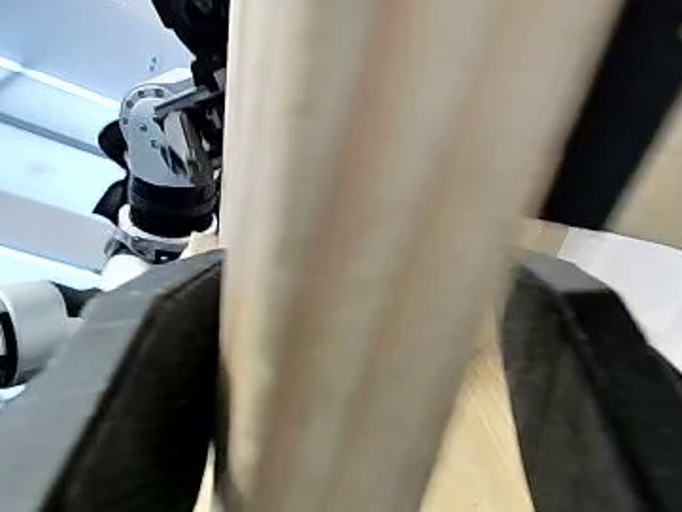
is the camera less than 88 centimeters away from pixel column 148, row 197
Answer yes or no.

yes

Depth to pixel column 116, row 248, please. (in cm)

approximately 43.4 centimeters

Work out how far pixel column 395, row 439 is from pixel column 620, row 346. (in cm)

approximately 2.9 centimeters

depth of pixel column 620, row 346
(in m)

approximately 0.068 meters

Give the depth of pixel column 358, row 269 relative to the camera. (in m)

approximately 0.059 meters

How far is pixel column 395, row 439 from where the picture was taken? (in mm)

approximately 67 millimeters

